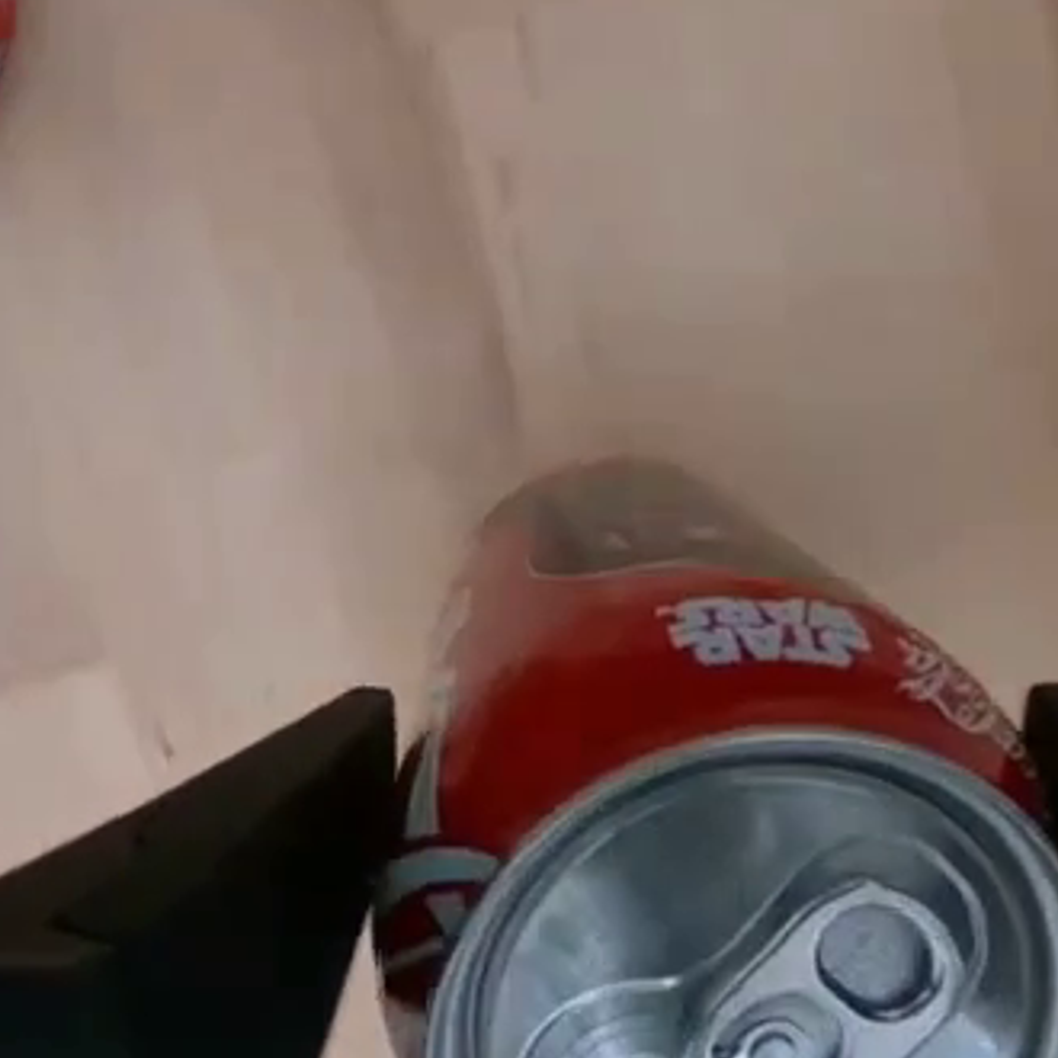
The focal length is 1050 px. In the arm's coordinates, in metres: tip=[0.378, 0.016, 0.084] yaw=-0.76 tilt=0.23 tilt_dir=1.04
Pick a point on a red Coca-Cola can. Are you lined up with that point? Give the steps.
Red Coca-Cola can: pixel (726, 892)
Going straight down, the gripper lands at: (727, 720)
Gap right in the image ≈ -0.001 m
Gap up in the image ≈ -0.003 m
Image right, in the arm's axes = (cos(yaw), sin(yaw)) = (cos(-0.76), sin(-0.76)) = (0.725, -0.689)
Image up, in the arm's axes = (-sin(yaw), cos(yaw)) = (0.689, 0.725)
Move = gap right × image right + gap up × image up = -0.001 × (0.725, -0.689) + (-0.003) × (0.689, 0.725) = (-0.003, -0.001) m
Target = tip + move = (0.378, 0.016) + (-0.003, -0.001) = (0.375, 0.015) m
Length of the move = √((-0.003)² + (-0.001)²) = 0.003 m
Lined up (within 0.02 m)? 0.003 < 0.02, so yes
